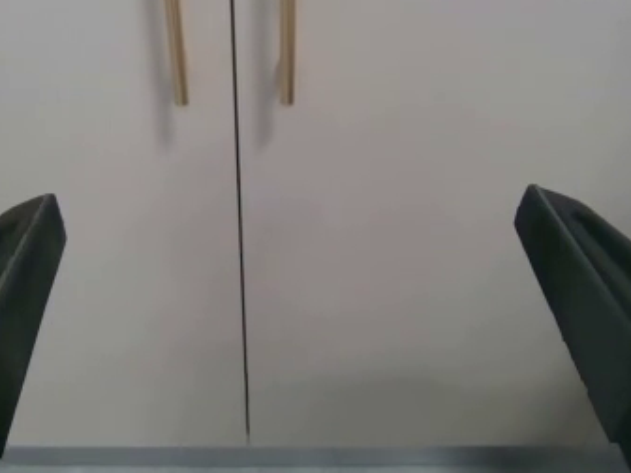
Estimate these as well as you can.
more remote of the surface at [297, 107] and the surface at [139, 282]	The surface at [139, 282]
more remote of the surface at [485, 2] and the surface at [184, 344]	The surface at [184, 344]
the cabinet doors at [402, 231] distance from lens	54 centimetres
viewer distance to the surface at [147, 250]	53 centimetres
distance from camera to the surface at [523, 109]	49 centimetres
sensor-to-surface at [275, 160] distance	49 centimetres
